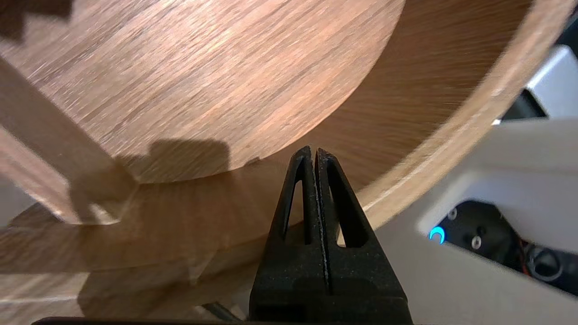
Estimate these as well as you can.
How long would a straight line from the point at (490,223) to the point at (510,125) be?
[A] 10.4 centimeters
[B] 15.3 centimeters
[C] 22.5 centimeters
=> A
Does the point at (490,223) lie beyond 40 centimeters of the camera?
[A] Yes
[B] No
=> B
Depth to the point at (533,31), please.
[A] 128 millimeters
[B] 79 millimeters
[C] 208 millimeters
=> A
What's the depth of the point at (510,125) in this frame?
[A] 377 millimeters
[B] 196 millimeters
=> B
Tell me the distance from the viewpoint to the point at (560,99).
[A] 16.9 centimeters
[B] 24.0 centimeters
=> B
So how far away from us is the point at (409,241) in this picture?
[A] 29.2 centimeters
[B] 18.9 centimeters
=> B
